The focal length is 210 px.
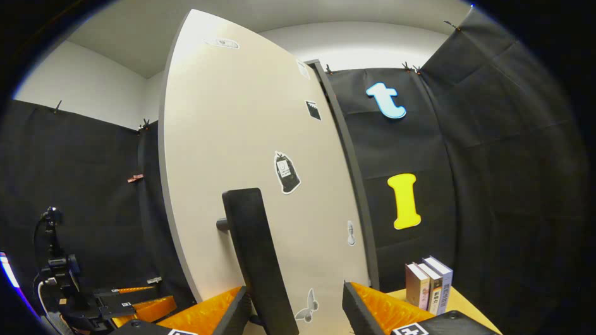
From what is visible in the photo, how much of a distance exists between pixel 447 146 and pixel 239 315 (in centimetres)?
125.0

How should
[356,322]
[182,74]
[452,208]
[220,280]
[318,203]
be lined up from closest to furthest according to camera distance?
1. [356,322]
2. [220,280]
3. [182,74]
4. [318,203]
5. [452,208]

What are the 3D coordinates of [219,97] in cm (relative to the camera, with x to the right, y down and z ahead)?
(-7.1, -7.7, 17.1)

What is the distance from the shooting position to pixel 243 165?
0.169 m

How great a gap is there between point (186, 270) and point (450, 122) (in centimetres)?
126.4

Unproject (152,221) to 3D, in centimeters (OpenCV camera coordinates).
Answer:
(-89.4, 34.3, 97.8)

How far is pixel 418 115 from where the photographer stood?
0.996 m

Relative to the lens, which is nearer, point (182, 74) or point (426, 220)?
point (182, 74)

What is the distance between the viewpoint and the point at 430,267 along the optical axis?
484 millimetres

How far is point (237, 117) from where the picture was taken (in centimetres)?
18.3

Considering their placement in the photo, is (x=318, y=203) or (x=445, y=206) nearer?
(x=318, y=203)

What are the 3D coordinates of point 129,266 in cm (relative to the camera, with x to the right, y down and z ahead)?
(-96.9, 59.5, 73.2)

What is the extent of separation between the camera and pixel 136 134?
3.828ft

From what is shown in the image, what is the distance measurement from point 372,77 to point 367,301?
50.27 inches

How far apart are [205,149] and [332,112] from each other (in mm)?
357

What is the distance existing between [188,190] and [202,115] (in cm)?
7.2

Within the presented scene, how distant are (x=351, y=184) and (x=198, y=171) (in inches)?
13.21

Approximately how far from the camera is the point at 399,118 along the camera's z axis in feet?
3.285

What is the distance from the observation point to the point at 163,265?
0.912 m

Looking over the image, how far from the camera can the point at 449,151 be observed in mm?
928

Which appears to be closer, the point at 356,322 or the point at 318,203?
the point at 356,322

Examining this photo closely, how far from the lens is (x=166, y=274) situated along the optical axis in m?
0.899

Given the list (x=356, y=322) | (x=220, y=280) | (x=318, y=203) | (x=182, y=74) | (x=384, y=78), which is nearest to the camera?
(x=356, y=322)
